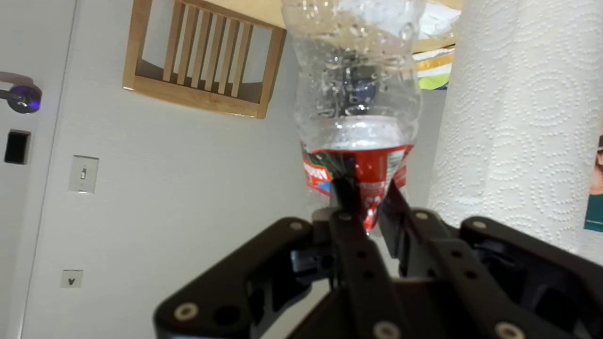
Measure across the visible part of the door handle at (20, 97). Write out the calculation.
Physical size ≈ 8.4 cm
Edges: (20, 85), (20, 113)
Apparent size = 113 - 85 = 28 px
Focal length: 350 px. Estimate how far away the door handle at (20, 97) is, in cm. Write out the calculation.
Depth = focal length × physical size / apparent size = 350 × 8.4 / 28 = 105.0 cm
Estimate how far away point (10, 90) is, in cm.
106.1
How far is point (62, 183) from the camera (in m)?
1.063
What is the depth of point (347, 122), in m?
0.146
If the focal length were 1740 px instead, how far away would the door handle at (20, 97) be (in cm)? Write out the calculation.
Depth = focal length × physical size / apparent size = 1740 × 8.4 / 28 = 522.0 cm
